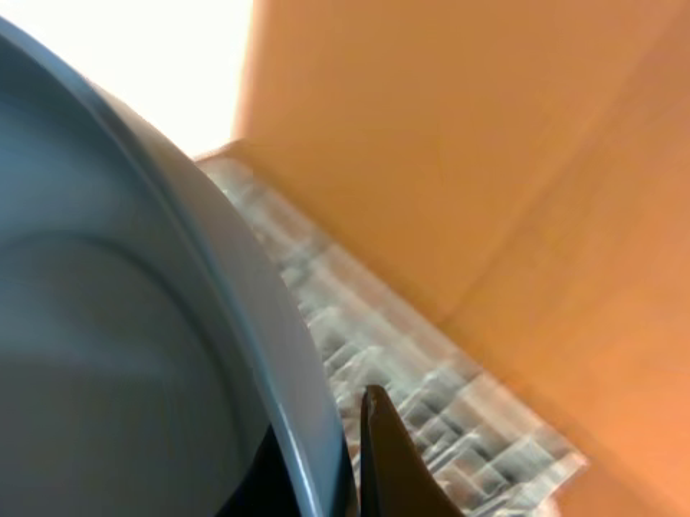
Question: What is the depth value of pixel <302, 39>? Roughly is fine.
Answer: 55 centimetres or so.

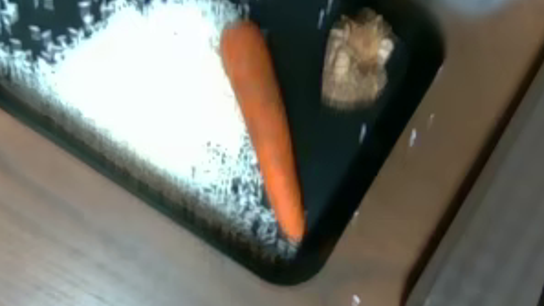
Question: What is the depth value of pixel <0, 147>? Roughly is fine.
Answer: 36 centimetres or so.

